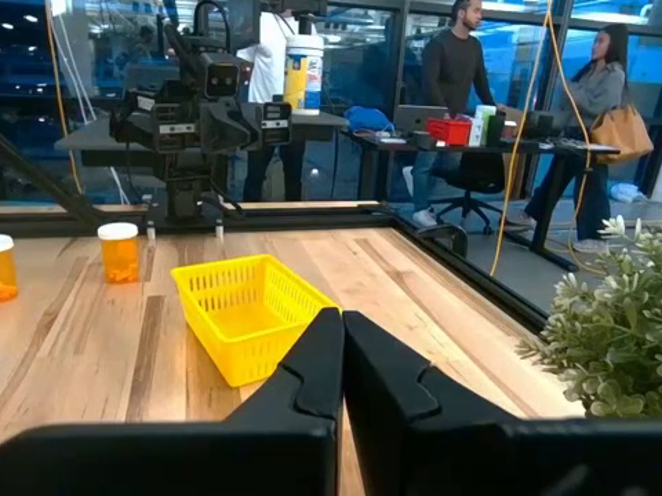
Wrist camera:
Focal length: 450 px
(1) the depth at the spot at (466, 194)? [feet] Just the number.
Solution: 11.6
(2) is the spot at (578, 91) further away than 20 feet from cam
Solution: No
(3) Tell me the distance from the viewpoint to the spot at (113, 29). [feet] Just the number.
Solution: 9.7
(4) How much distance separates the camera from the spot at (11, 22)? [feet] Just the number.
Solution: 9.5
